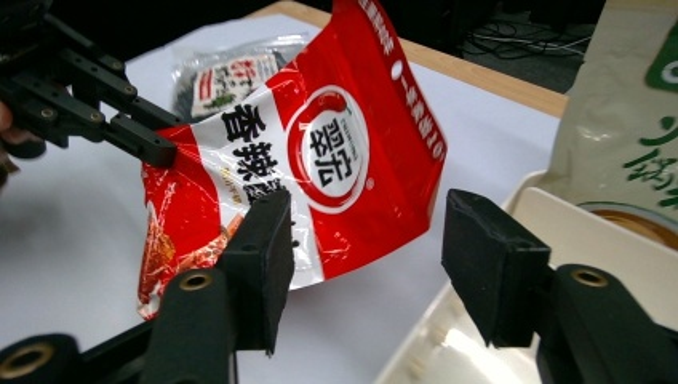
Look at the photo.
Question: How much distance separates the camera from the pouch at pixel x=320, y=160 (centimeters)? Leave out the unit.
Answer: 20.8

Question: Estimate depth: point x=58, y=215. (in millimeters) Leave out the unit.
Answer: 326

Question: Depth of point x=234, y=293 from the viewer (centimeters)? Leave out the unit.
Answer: 6.9

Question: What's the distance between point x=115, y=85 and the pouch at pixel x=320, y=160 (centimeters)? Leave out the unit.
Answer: 14.5

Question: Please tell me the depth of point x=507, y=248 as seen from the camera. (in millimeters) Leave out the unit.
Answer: 70

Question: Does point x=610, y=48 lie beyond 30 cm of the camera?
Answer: Nope

